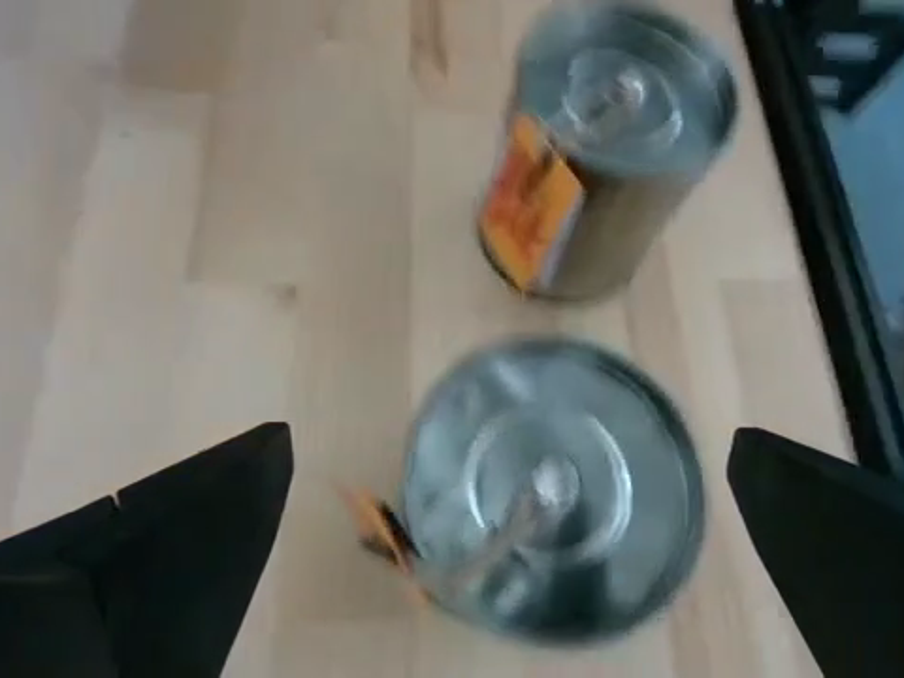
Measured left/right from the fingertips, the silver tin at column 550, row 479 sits 1.4 cm to the right.
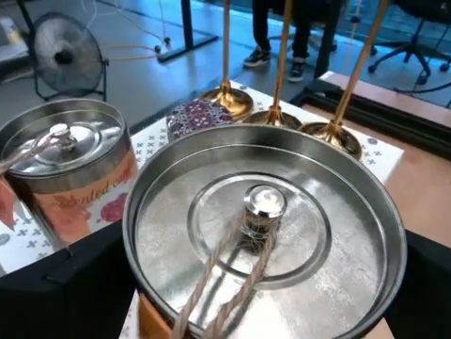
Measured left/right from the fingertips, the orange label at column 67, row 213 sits 9.9 cm to the left.
